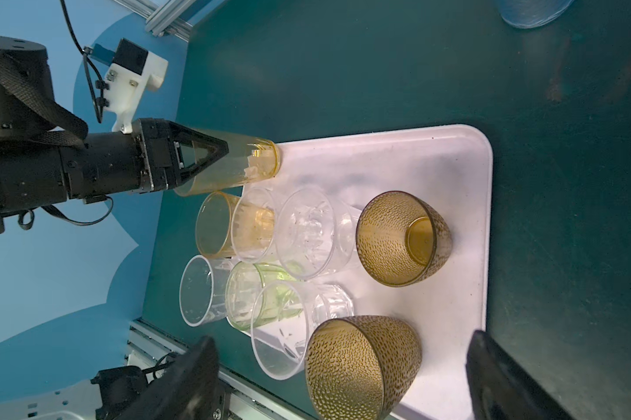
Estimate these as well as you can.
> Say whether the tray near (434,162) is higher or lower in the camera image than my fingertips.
In the camera image, the tray near (434,162) appears higher than the fingertips.
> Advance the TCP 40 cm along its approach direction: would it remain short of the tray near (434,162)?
no
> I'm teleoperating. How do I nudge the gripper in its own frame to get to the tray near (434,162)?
You'd move 0.11 m right, 0.04 m down and 0.23 m forward.
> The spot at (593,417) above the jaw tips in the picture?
No.
